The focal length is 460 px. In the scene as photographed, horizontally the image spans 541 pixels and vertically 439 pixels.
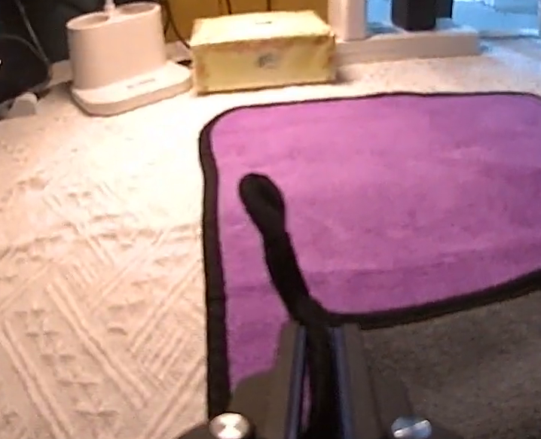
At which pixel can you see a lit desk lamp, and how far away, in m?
[127,69], 0.397 m

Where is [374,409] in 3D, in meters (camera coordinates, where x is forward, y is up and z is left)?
(0.080, -0.036, -0.019)

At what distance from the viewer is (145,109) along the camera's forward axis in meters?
0.372

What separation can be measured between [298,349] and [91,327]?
119mm

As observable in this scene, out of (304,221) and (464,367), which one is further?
(304,221)

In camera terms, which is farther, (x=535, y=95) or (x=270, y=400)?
(x=535, y=95)

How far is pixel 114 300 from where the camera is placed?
0.201 metres

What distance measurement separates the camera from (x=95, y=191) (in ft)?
0.891

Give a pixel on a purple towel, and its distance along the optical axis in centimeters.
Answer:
[416, 182], 25.5 centimeters

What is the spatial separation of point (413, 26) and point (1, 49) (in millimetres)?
426

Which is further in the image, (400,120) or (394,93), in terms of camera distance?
(394,93)

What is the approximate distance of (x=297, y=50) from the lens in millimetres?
373

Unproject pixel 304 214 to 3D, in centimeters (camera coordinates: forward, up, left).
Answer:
(23.6, 0.2, -1.7)

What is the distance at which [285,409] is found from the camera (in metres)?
0.082

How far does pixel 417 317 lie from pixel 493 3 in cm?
237.9

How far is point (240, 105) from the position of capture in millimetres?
352

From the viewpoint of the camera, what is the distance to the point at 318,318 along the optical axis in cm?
13.4

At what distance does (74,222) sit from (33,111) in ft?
0.673

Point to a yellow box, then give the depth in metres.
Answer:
(263, 50), 0.370 metres

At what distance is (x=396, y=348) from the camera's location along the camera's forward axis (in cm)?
16.0
